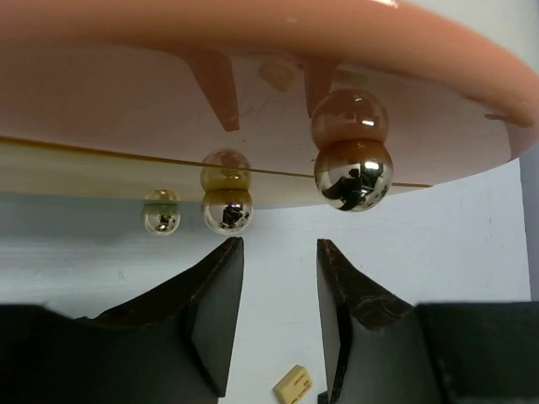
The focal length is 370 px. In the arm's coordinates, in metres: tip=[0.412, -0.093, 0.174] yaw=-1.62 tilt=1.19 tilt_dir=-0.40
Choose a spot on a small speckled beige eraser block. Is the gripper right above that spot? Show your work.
Small speckled beige eraser block: at (294, 386)
Spot straight below the gripper: (144, 257)
Gap right in the picture ≈ 0.136 m
Gap up in the picture ≈ -0.111 m
Picture right, in the arm's axes = (cos(yaw), sin(yaw)) = (cos(-1.62), sin(-1.62)) = (-0.049, -0.999)
Picture up, in the arm's axes = (-sin(yaw), cos(yaw)) = (0.999, -0.049)
Move = gap right * picture right + gap up * picture up = 0.136 * (-0.049, -0.999) + (-0.111) * (0.999, -0.049) = (-0.118, -0.130) m
New position = tip + move = (0.412, -0.093) + (-0.118, -0.130) = (0.294, -0.223) m
Length of the move = sqrt((-0.118)^2 + (-0.130)^2) = 0.176 m
Lined up (within 0.02 m)? 0.176 >= 0.02, so no
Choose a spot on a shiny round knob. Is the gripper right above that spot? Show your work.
Shiny round knob: at (352, 169)
Spot straight below the gripper: (144, 257)
Gap right in the picture ≈ -0.021 m (measured in the arm's xy plane; from this camera angle, the point appears right of the landing spot)
Gap up in the picture ≈ 0.016 m
Picture right, in the arm's axes = (cos(yaw), sin(yaw)) = (cos(-1.62), sin(-1.62)) = (-0.049, -0.999)
Picture up, in the arm's axes = (-sin(yaw), cos(yaw)) = (0.999, -0.049)
Move = gap right * picture right + gap up * picture up = -0.021 * (-0.049, -0.999) + 0.016 * (0.999, -0.049) = (0.017, 0.020) m
New position = tip + move = (0.412, -0.093) + (0.017, 0.020) = (0.429, -0.073) m
Length of the move = sqrt(0.017^2 + 0.020^2) = 0.026 m
Lined up (within 0.02 m)? 0.026 >= 0.02, so no
